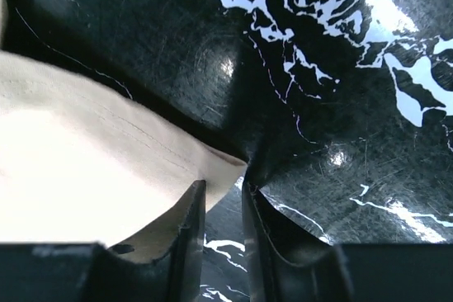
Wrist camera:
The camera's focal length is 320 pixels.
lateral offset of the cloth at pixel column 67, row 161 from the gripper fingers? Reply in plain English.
The horizontal offset in the image from the tool tip to the cloth at pixel column 67, row 161 is 80 millimeters left.
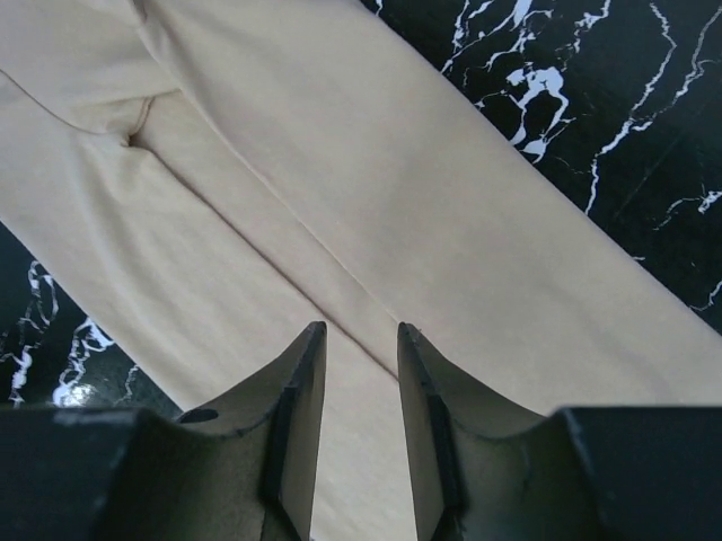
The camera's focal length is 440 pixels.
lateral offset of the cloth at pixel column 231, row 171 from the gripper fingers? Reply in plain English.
The horizontal offset in the image from the tool tip to the cloth at pixel column 231, row 171 is 71 millimeters left.
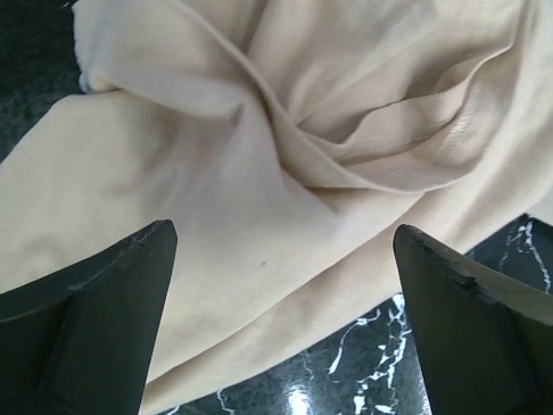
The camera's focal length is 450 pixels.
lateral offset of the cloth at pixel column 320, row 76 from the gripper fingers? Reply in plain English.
The horizontal offset in the image from the tool tip to the cloth at pixel column 320, row 76 is 14 millimeters right.
